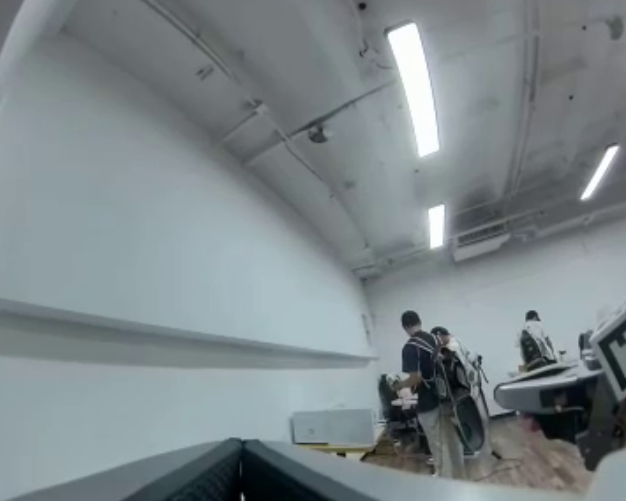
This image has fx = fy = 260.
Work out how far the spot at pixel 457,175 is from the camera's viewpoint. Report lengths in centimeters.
330.4
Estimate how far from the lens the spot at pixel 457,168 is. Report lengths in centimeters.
319.5
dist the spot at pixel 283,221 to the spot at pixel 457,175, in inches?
88.7
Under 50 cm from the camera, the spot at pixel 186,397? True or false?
False.
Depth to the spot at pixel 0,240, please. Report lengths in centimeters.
47.1
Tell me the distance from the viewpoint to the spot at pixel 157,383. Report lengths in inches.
35.2
